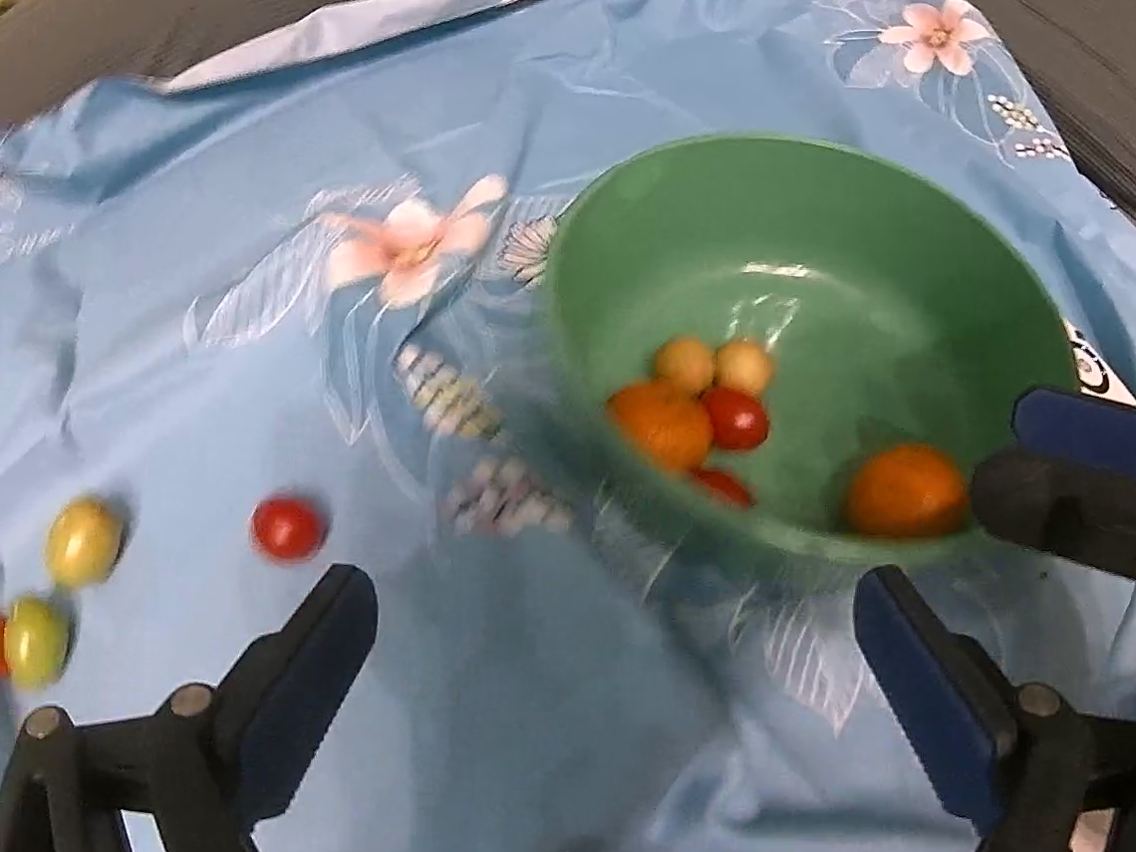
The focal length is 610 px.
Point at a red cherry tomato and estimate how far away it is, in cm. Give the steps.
Pixel: (739, 419)
Opposite edges: (727, 387), (747, 449)
Size in the image = sqrt((747 - 727)^2 + (449 - 387)^2) = 65 px
Real size ≈ 2.6 cm
Depth = focal length * real size / size in the image = 610 * 2.6 / 65 = 24.4 cm
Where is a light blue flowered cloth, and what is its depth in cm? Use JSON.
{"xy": [618, 796], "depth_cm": 14.6}
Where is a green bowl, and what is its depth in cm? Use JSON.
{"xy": [900, 320], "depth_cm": 28.2}
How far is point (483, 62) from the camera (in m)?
0.442
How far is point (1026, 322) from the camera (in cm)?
21.7
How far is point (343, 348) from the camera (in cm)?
25.2
